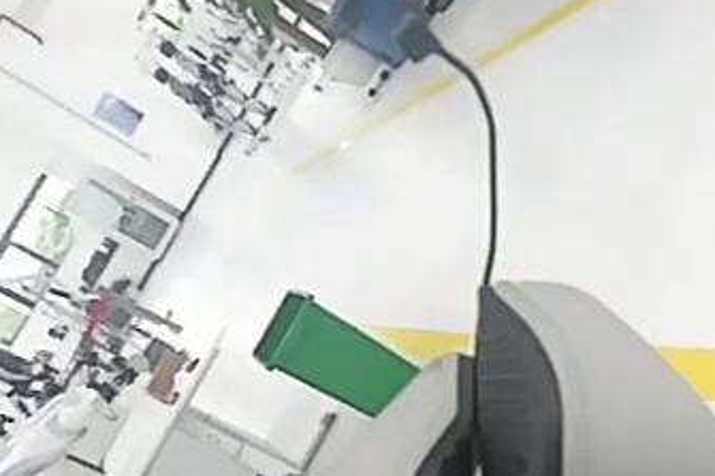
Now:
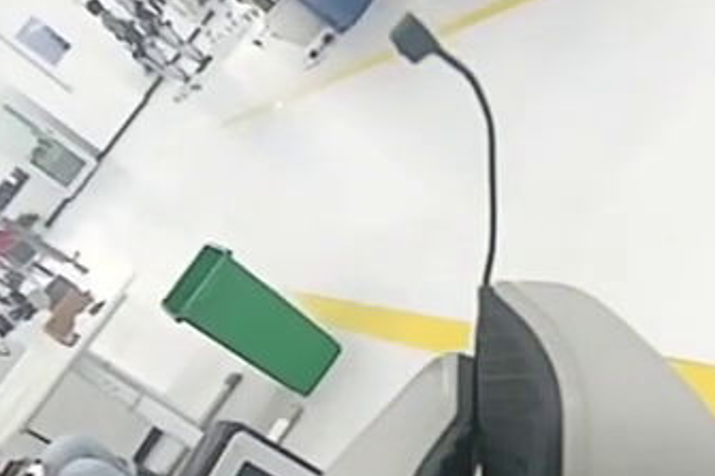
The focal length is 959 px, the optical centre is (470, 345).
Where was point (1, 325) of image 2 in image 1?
[106, 391]
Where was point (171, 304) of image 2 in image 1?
[262, 353]
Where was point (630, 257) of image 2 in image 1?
[707, 254]
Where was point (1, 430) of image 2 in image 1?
out of view
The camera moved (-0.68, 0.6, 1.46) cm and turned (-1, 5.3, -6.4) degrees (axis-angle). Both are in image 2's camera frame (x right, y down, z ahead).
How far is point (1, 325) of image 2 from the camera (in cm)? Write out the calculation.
Match in image 1: (106, 391)
Lens distortion: small
Without the rotation = (106, 391) rotated by (1, -5.3, 6.4) degrees = (-1, 328)
Parallax in y = 328 − 325 = 3 px, too small to triangulate
Depth ≈ 251.5 cm
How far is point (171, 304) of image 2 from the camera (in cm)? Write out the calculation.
Match in image 1: (262, 353)
Lens distortion: small
Without the rotation = (262, 353) rotated by (1, -5.3, 6.4) degrees = (168, 307)
Parallax in x = 168 − 171 = -3 px, too small to triangulate
Depth ≈ 256.1 cm
